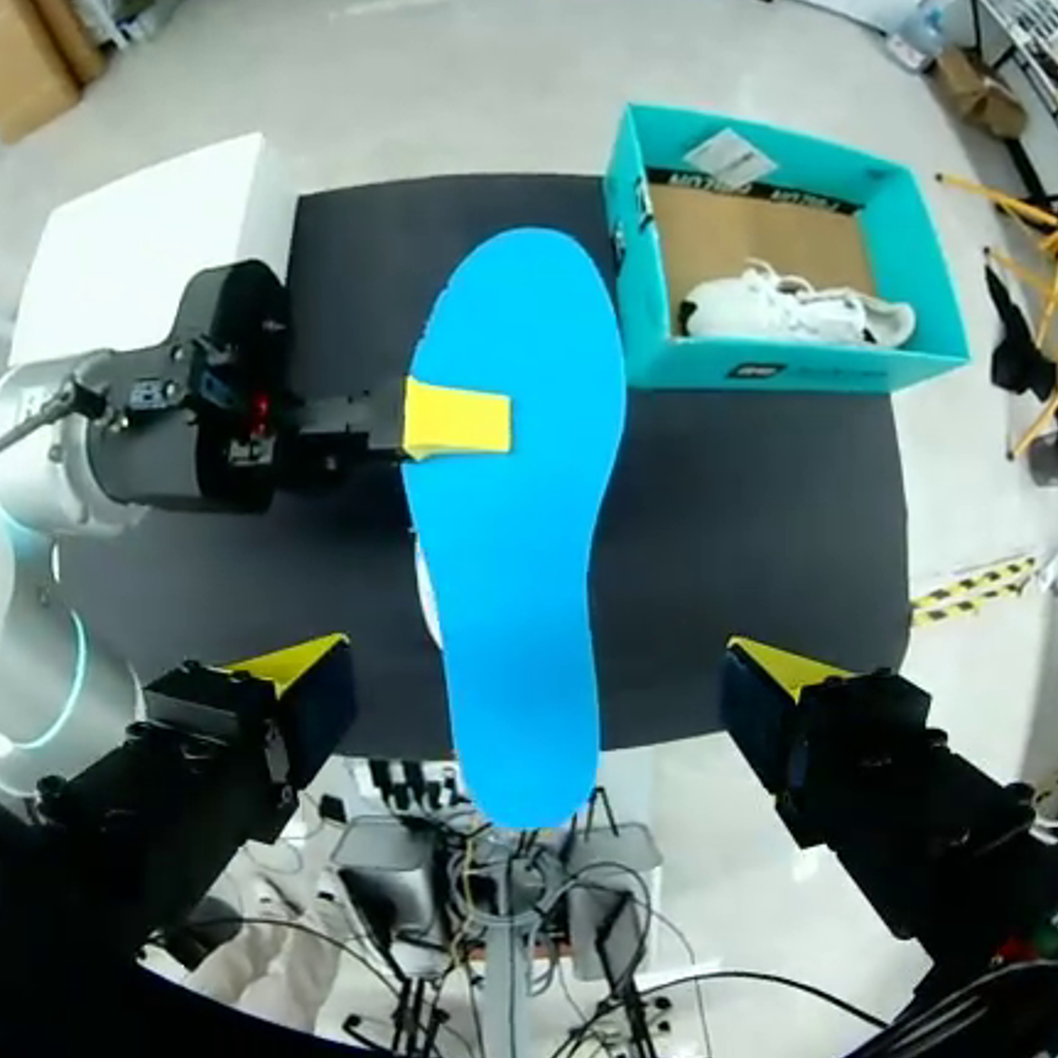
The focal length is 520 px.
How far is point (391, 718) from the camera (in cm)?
51.3
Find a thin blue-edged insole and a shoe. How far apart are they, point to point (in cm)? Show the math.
Thin blue-edged insole: at (524, 327), depth ~ 21.0 cm
Shoe: at (764, 303), depth ~ 51.3 cm
Difference across the image ~ 27.7 cm
Depth difference = 51.3 - 21.0 = 30.3 cm
Total distance = sqrt(difference across the image**2 + depth difference**2) = sqrt(27.7**2 + 30.3**2) = 41.1 cm
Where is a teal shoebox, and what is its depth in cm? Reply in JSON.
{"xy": [710, 192], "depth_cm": 60.9}
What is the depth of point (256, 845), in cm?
113.2
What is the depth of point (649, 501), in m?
0.560
